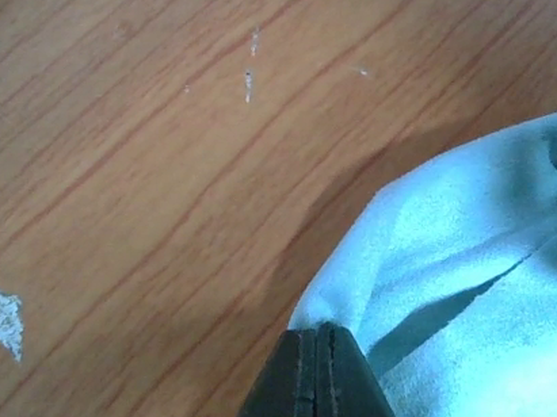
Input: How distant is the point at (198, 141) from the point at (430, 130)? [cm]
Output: 4.7 cm
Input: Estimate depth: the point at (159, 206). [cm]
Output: 10.2 cm
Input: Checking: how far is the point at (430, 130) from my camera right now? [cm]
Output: 10.6 cm
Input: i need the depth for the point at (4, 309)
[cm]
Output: 9.9 cm
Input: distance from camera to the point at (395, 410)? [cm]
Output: 9.7 cm
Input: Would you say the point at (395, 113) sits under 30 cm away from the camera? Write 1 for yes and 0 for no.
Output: 1
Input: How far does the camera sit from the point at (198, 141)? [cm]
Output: 10.3 cm
